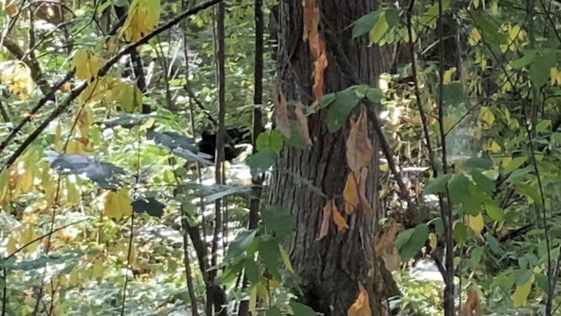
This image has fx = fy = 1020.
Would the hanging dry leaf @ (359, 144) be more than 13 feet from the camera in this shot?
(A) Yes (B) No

(B) No

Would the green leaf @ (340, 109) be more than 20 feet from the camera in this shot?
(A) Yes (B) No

(B) No

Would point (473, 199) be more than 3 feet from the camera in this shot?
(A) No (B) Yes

(B) Yes

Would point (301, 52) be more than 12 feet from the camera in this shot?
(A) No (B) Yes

(A) No

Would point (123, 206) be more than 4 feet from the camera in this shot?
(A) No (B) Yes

(B) Yes

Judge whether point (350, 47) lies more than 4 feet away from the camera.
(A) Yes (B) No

(A) Yes

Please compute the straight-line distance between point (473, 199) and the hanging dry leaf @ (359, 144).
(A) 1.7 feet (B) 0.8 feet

(B) 0.8 feet

